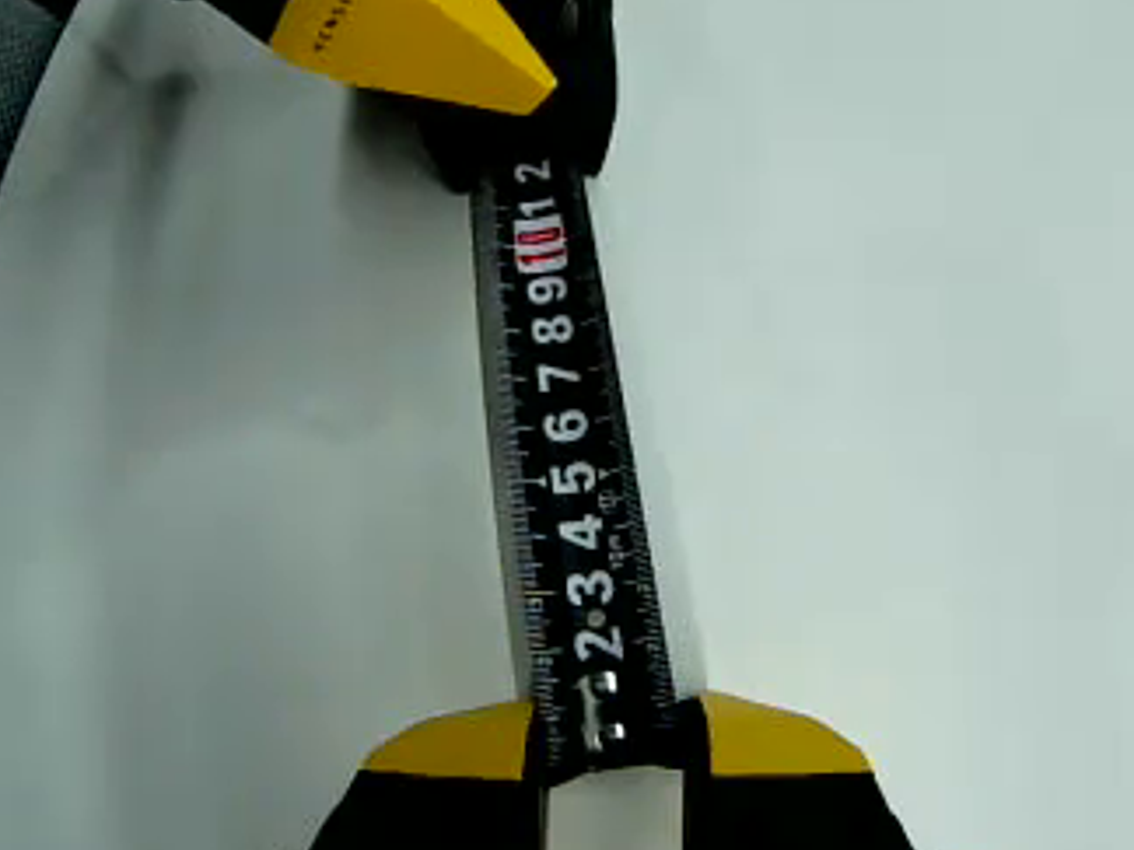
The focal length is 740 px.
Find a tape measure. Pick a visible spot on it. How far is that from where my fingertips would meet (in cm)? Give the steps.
Where the fingertips would meet: pixel (640, 670), depth: about 12.5 cm
Tape measure: pixel (575, 526), depth: about 11.8 cm
Forward = object depth - fingertip depth = 11.8 - 12.5 = -0.7 cm
Right of the fingertips: about -1.1 cm
Down from the fingertips: about -3.0 cm
Total distance = sqrt(forward^2 + right^2 + down^2) = sqrt((-0.7)^2 + (-1.1)^2 + (-3.0)^2) = 3.3 cm
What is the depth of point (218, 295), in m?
0.165
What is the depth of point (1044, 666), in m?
0.126
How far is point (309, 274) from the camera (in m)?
0.167
